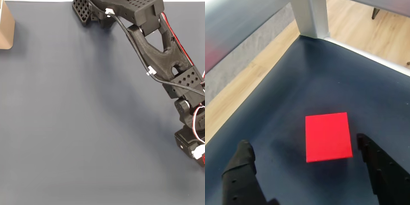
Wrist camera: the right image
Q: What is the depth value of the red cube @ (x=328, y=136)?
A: Approx. 9.2 cm.
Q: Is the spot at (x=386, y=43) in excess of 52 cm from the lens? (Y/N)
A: Y.
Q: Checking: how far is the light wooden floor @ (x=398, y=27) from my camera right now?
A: Approx. 100.6 cm.
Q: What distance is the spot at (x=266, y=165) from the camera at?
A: Approx. 12.3 cm.
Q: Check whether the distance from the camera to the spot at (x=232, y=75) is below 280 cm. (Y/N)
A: Y.
